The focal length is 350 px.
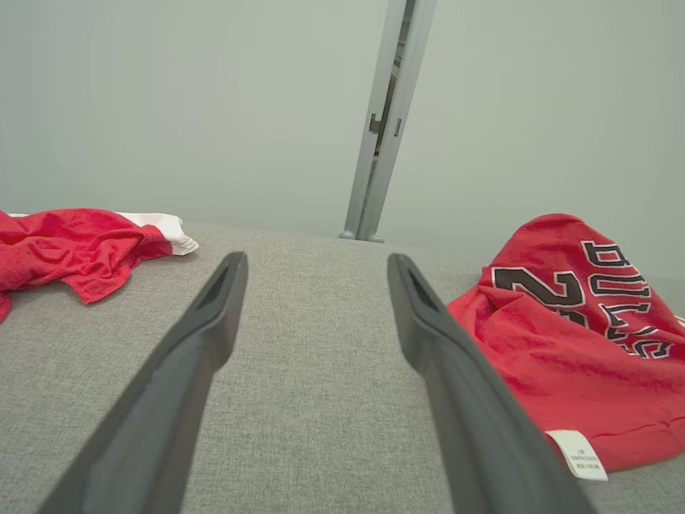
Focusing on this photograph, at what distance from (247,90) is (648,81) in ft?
2.688

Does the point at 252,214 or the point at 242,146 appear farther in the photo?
the point at 252,214

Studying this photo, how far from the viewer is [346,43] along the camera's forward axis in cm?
63.0

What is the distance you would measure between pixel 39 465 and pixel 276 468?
0.130 meters

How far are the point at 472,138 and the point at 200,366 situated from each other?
31.13 inches

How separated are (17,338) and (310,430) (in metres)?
0.228

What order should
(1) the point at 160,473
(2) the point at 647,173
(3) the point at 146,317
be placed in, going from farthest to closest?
1. (2) the point at 647,173
2. (3) the point at 146,317
3. (1) the point at 160,473

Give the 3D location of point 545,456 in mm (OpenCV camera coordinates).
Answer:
(31, 31, 57)

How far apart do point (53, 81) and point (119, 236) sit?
52.7 centimetres

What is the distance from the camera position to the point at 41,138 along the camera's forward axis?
24.60 inches

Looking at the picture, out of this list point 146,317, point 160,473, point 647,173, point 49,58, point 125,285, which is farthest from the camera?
point 647,173

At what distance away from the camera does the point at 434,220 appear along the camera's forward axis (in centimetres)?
83.4

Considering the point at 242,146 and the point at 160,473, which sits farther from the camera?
the point at 242,146

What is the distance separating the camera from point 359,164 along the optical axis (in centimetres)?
74.8

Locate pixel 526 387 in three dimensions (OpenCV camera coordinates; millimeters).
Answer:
(134, 96, 269)

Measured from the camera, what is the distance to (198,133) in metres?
0.668

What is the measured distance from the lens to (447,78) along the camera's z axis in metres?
0.683

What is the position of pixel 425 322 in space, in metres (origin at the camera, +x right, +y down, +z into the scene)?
(0.019, 0.015, 0.082)

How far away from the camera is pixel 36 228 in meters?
0.307

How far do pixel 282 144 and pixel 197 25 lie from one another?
0.261m

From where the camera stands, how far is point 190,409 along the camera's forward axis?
0.064 meters

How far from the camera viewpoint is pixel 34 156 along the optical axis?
639 mm

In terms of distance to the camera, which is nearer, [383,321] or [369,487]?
[369,487]
